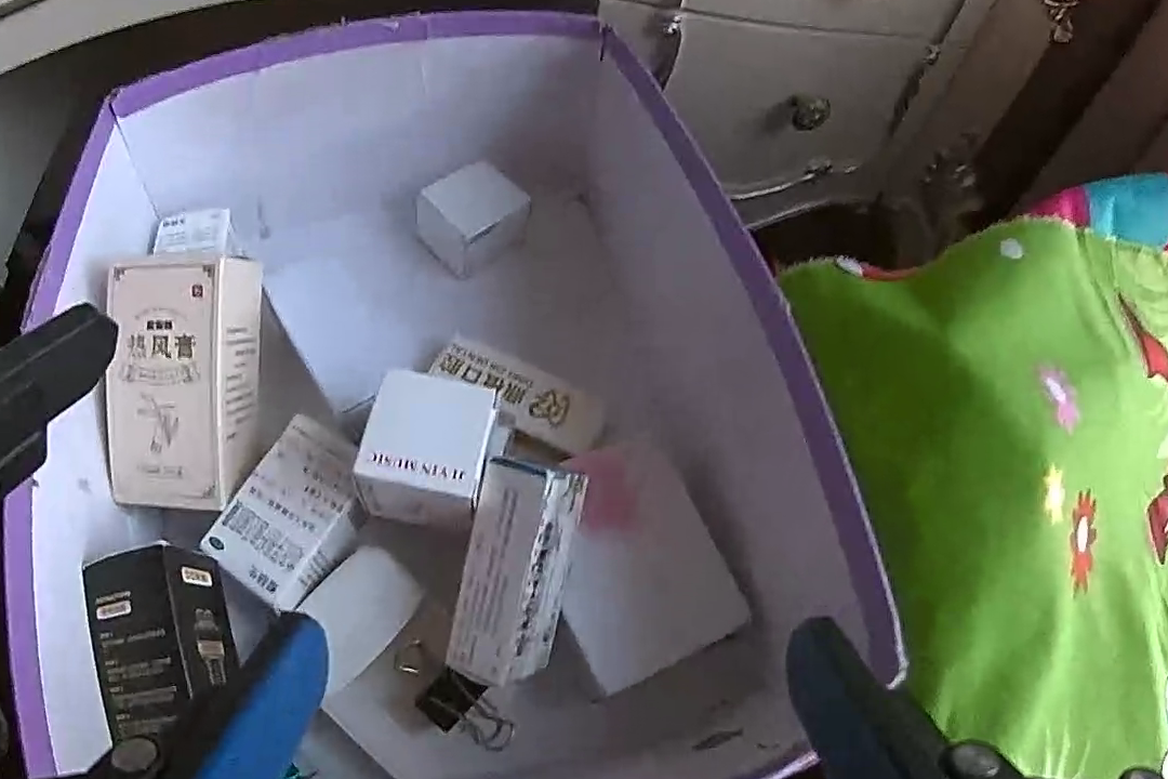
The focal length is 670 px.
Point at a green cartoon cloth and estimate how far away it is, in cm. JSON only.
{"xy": [1089, 500], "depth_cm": 16.5}
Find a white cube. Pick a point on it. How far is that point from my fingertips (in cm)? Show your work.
Where the fingertips would meet: at (559, 624), depth ≈ 12.9 cm
White cube: at (472, 212), depth ≈ 30.5 cm
Ahead = object depth - fingertip depth = 30.5 - 12.9 = 17.6 cm
Right of the fingertips ≈ -4.0 cm
Down from the fingertips ≈ -14.6 cm
Distance = √(ahead² + right² + down²) = √(17.6² + (-4.0)² + (-14.6)²) = 23.2 cm
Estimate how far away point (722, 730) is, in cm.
20.5
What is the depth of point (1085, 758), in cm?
14.2
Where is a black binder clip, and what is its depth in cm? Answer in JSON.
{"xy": [458, 699], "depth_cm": 22.9}
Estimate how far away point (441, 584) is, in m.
0.246
